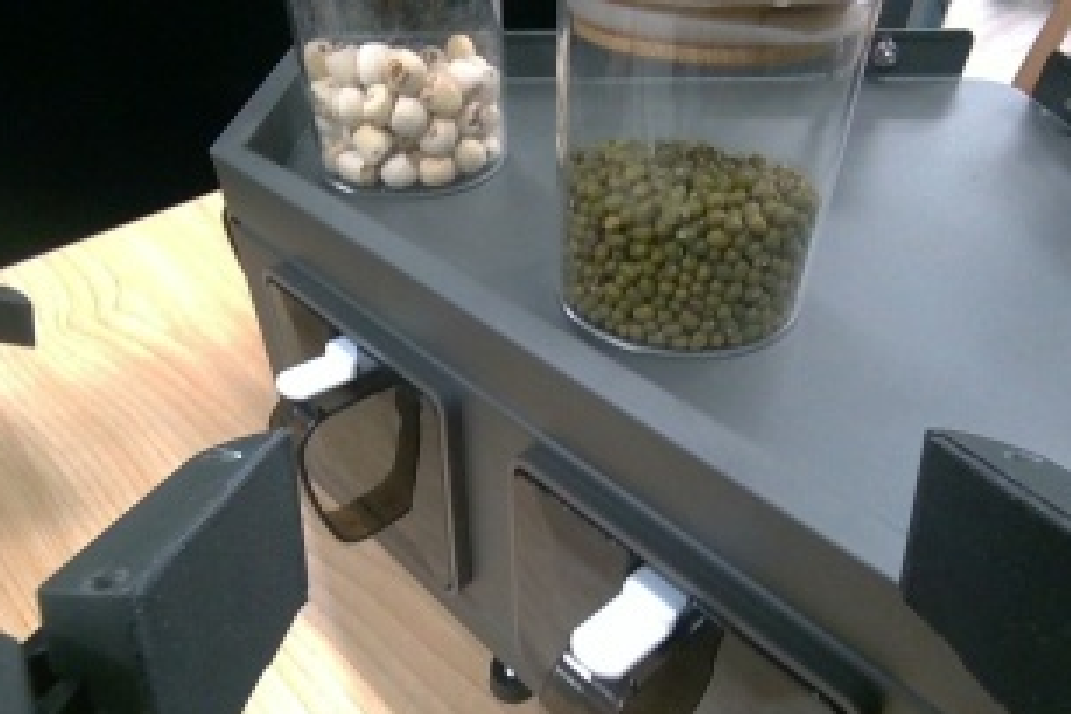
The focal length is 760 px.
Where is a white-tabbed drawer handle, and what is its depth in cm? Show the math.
Location: (631, 628)
Opposite edges: (578, 673), (672, 585)
Size in the image = √((672 − 578)² + (673 − 585)²) = 129 px
Actual size ≈ 2.4 cm
Distance from the camera = focal length × actual size ÷ size in the image = 760 × 2.4 ÷ 129 = 14.1 cm
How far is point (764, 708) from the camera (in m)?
0.14
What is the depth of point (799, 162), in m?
0.16
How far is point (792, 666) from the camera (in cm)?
12.9
